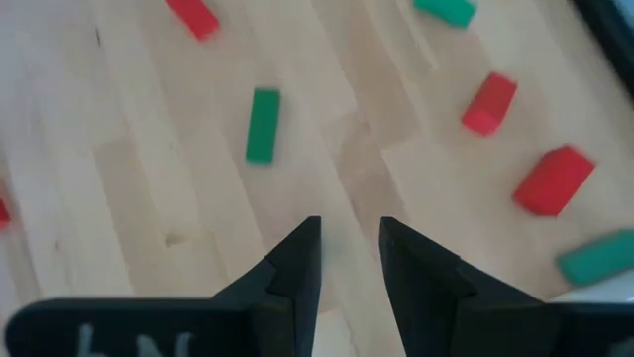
Query: Quick one: depth of the long green rectangular block at (262, 125)? Tell me briefly.
Result: 12.7 inches or so.
Query: depth of the spot at (423, 187)
Tell me briefly.
Result: Maybe 12.5 inches.
Query: Work out how far the spot at (452, 83) is from the camera's viewpoint. Tell me briefly.
Result: The depth is 12.9 inches.
